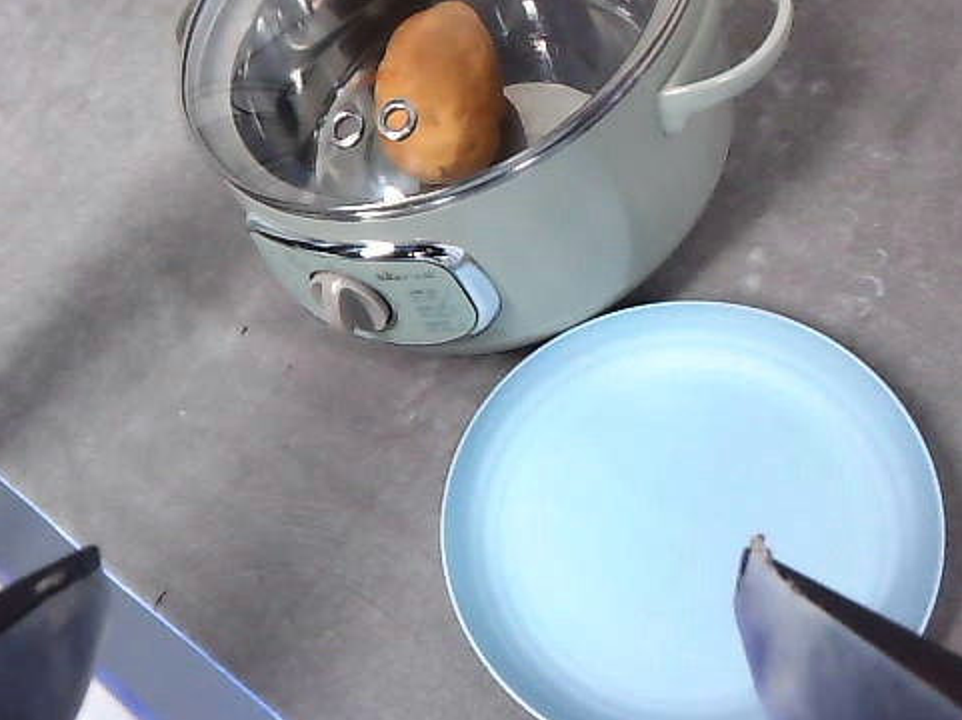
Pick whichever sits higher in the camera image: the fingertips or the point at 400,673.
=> The fingertips are higher in the camera image.
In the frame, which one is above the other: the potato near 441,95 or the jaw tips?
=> In the frame, the potato near 441,95 is above the jaw tips.
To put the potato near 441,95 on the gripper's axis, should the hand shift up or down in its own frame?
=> Move up.
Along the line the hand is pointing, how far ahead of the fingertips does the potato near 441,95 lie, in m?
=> Something like 0.323 m.
